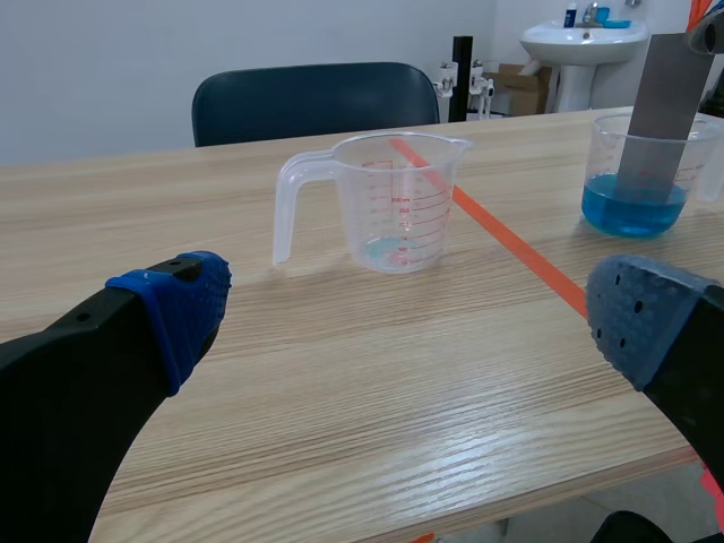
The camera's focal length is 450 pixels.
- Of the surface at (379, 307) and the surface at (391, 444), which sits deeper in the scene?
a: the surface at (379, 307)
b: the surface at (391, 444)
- a: the surface at (379, 307)
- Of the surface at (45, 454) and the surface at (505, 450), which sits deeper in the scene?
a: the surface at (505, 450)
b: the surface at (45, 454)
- a: the surface at (505, 450)
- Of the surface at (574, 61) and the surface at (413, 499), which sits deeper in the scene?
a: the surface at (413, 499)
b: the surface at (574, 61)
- b: the surface at (574, 61)
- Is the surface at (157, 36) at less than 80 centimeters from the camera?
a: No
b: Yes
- a: No
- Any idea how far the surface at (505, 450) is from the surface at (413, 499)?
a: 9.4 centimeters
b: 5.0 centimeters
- b: 5.0 centimeters
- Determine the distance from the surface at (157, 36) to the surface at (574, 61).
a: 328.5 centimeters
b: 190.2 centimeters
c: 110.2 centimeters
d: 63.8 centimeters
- b: 190.2 centimeters
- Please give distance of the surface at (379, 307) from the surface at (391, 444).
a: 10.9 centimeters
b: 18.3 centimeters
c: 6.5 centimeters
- a: 10.9 centimeters
